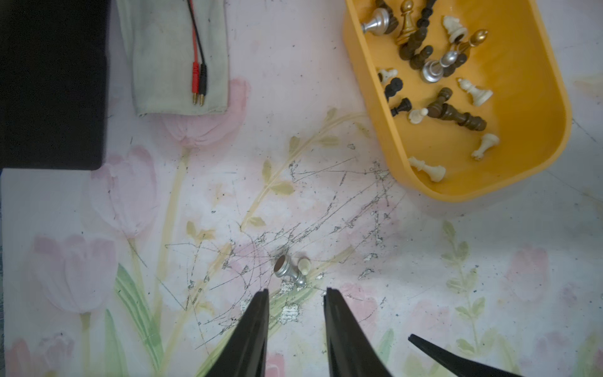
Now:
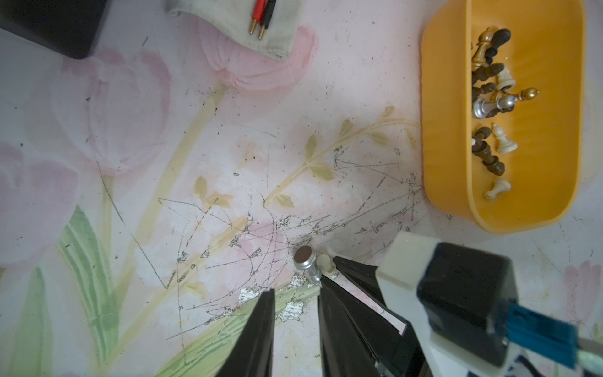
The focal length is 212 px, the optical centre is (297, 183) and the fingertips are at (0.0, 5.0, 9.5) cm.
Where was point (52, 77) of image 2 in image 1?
[87, 185]
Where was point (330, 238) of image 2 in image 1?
[306, 243]
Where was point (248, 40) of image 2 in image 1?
[194, 110]
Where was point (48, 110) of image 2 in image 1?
[90, 206]
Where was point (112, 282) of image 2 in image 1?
[150, 312]
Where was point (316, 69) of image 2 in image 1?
[254, 107]
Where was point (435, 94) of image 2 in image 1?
[363, 84]
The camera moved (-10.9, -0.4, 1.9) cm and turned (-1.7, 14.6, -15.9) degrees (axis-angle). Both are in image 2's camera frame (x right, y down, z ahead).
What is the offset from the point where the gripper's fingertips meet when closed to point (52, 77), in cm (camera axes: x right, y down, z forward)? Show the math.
Same point in image 1: (87, 185)
Lens distortion: small
Without the rotation = (87, 185) rotated by (1.7, -14.6, 15.9) degrees = (-48, 89)
Disparity in x = -48 - 52 = -100 px
Pixels from centre = -48 - 297 = -345 px
Depth = (focal length · move right - pixels from centre · move ahead) / disparity = (212 · (-10.9) - (-345) · 1.9) / (-100) = (-2310.8 - (-655.5)) / (-100) = -1655.3 / (-100) = 16.6 cm
Right of the camera ≈ -19.3 cm
Down from the camera ≈ -7.8 cm
Offset = (right, down, depth) - fingertips = (-19.3, -7.8, 16.6) - (0.0, 5.0, 9.5) = (-19.3, -12.8, 7.1) cm
Would the fingertips close on that exact spot? no
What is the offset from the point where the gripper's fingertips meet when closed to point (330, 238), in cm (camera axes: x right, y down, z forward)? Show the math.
Same point in image 1: (306, 243)
Lens distortion: small
Without the rotation = (306, 243) rotated by (1.7, -14.6, 15.9) degrees = (236, 231)
Disparity in x = 236 - 330 = -94 px
Pixels from centre = 236 - 297 = -61 px
Depth = (focal length · move right - pixels from centre · move ahead) / disparity = (212 · (-10.9) - (-61) · 1.9) / (-94) = (-2310.8 - (-115.9)) / (-94) = -2194.9 / (-94) = 23.4 cm
Right of the camera ≈ 3.6 cm
Down from the camera ≈ 5.6 cm
Offset = (right, down, depth) - fingertips = (3.6, 5.6, 23.4) - (0.0, 5.0, 9.5) = (3.6, 0.6, 13.9) cm
Would the fingertips close on that exact spot? no
